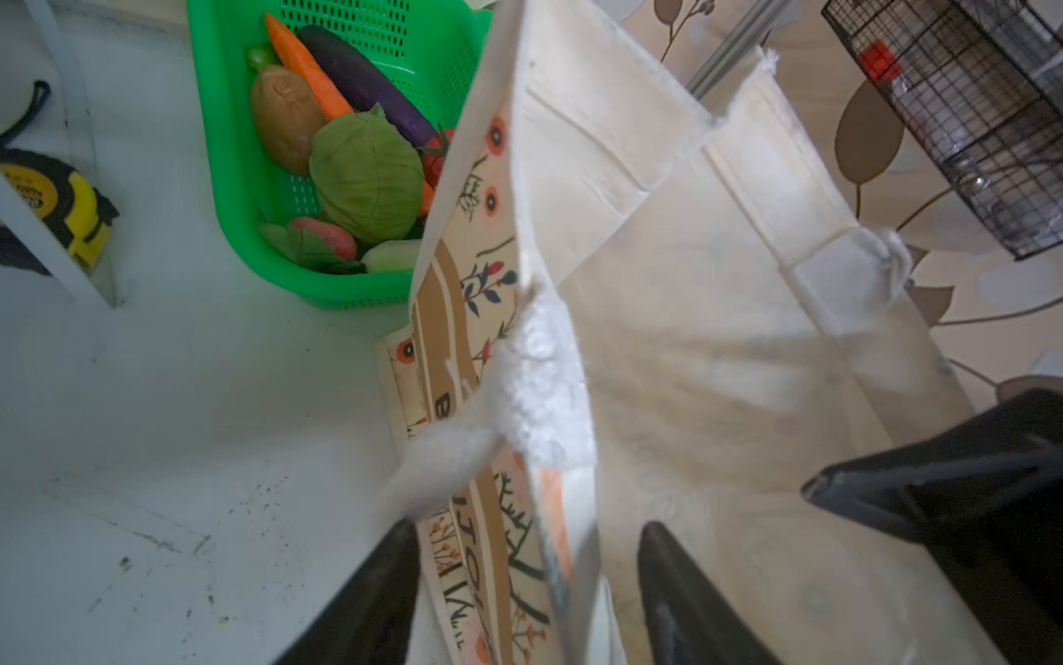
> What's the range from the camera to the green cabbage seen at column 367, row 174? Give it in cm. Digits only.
28.9
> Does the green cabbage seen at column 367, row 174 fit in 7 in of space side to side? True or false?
true
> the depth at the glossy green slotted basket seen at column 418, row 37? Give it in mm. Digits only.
453
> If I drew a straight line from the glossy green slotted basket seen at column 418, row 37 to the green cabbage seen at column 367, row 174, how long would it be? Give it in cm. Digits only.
27.6
